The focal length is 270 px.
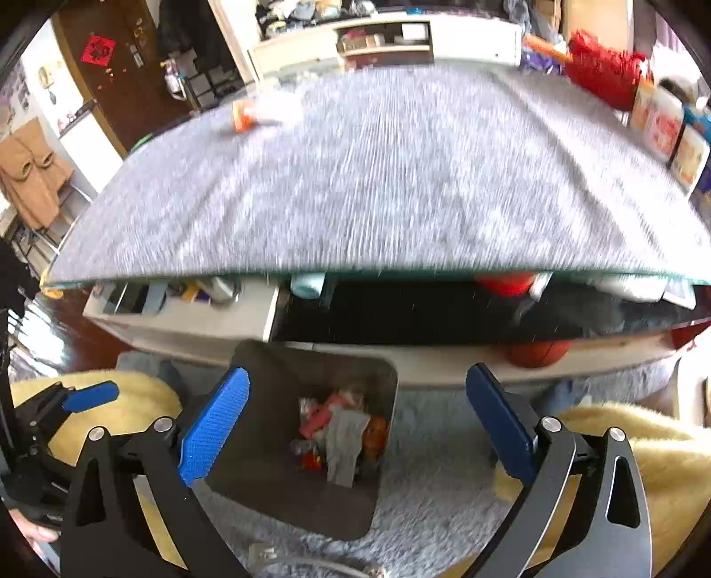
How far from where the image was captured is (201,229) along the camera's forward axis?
178 mm

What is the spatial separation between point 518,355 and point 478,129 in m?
0.30

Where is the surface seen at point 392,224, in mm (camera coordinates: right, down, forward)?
(20, -37, 143)

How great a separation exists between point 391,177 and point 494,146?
0.09 meters

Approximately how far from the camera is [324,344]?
30.5 centimetres

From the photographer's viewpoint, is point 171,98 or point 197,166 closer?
point 197,166

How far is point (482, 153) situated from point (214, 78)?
2.26 meters

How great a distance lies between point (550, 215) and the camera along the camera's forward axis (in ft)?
0.42

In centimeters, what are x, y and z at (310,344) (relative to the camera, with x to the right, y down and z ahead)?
(-5.1, 5.9, 30.9)

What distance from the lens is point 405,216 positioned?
14.5 centimetres

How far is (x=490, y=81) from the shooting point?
0.26 metres

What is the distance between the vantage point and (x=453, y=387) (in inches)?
16.54

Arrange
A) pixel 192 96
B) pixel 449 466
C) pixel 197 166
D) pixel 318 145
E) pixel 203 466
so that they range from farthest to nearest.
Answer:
pixel 192 96 > pixel 449 466 > pixel 197 166 > pixel 318 145 > pixel 203 466

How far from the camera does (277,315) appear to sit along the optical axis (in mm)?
332

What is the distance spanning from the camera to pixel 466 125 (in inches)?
7.57

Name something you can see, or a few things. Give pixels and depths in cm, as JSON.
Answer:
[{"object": "basketball", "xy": [538, 351], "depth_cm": 29.4}, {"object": "grey-covered table", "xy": [378, 177], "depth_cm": 16.8}, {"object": "pink wrapper", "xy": [318, 418], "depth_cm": 40.9}, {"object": "orange scrap", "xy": [242, 118], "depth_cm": 24.8}, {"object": "crumpled grey sheet", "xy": [344, 439], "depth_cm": 38.1}, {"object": "dark square trash bin", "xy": [276, 502], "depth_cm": 20.7}]

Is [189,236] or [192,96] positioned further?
[192,96]

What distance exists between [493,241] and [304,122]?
9.09 inches
